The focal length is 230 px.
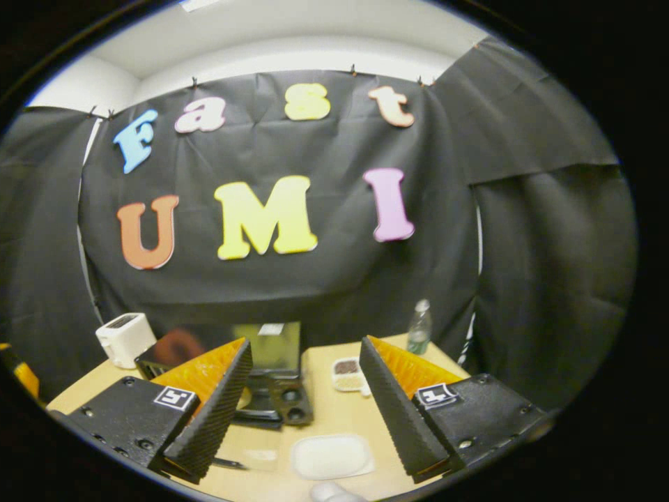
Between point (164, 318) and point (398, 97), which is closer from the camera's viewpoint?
point (164, 318)

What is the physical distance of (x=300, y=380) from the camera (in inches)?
11.90

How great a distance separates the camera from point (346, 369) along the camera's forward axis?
53.4 centimetres

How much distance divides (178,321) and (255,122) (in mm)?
978

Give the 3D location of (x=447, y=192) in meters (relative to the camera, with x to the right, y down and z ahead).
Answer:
(0.517, -0.296, 0.887)

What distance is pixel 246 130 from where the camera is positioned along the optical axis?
0.742 meters

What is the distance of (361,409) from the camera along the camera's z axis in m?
0.381

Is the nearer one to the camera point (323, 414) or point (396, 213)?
point (323, 414)

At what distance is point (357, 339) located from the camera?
0.812 metres

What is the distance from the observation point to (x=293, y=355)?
0.362 m

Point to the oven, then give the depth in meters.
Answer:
[274,377], 0.298 meters

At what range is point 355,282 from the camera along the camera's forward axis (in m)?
0.804

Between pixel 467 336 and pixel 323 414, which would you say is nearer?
pixel 323 414

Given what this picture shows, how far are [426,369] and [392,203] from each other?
2.635 ft

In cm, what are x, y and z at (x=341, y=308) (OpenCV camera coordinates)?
(2.8, 23.9, 80.2)

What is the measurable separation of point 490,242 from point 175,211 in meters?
1.305

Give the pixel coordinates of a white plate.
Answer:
(331, 456)

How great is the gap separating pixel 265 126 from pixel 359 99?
19.13 inches

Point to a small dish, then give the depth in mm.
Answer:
[347,373], 519 mm

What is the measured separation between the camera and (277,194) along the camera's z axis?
0.776 m
